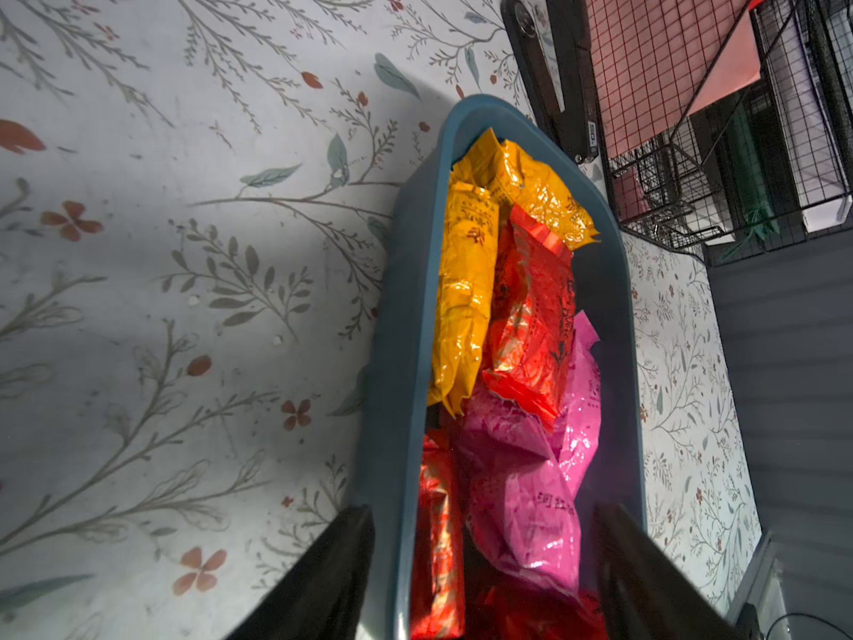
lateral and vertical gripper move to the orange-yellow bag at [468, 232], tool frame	Left 0.3 cm, up 5.1 cm.
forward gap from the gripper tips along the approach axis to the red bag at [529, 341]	7.1 cm.
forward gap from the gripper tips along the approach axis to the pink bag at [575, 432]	7.5 cm.
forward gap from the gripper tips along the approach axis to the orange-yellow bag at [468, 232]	8.7 cm.
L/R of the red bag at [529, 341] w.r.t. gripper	Right.
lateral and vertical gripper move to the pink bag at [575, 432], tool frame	Right 5.0 cm, down 4.0 cm.
